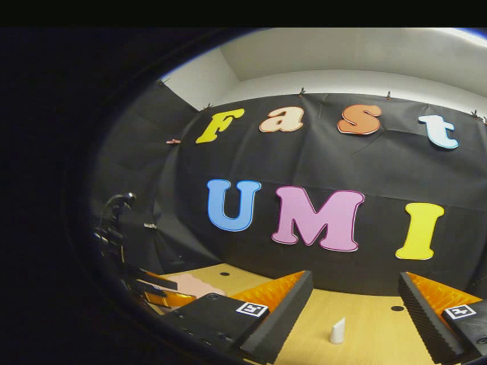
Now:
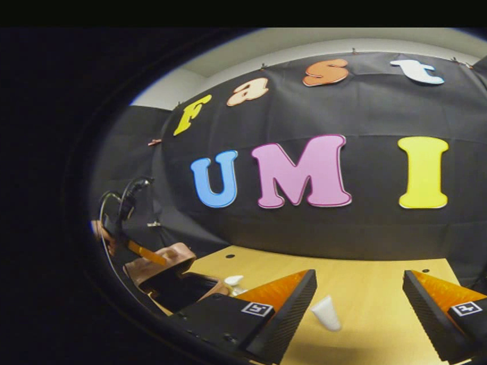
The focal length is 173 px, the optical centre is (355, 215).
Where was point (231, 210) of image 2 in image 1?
[240, 235]
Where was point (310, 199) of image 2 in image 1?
[322, 242]
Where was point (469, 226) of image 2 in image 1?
[448, 275]
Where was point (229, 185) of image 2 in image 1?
[245, 213]
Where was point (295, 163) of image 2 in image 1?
[316, 210]
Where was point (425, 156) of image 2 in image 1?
[424, 219]
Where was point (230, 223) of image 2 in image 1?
[232, 245]
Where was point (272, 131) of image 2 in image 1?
[299, 173]
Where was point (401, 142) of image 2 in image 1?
[408, 207]
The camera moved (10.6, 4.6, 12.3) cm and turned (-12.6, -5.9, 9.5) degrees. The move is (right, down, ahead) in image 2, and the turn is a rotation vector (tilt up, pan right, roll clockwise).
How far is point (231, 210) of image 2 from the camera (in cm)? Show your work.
Match in image 1: (240, 235)
Lens distortion: too large to triangulate
Depth by eye ≈ 66.9 cm
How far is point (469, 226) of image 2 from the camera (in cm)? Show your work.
Match in image 1: (448, 275)
Lens distortion: too large to triangulate
Depth by eye ≈ 57.3 cm
